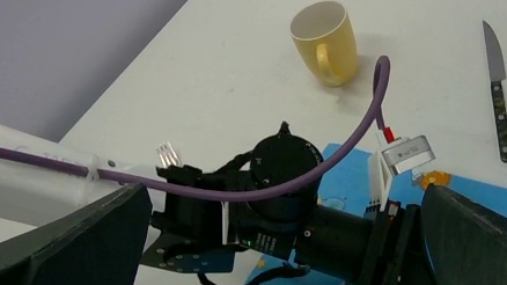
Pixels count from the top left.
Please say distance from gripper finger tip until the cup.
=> The straight-line distance between the gripper tips and the cup is 44.7 cm.
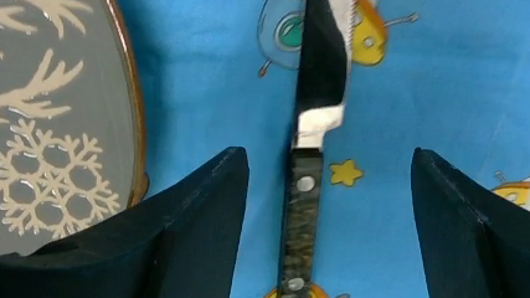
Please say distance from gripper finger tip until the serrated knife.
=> The straight-line distance between the gripper tips and the serrated knife is 2.2 cm.
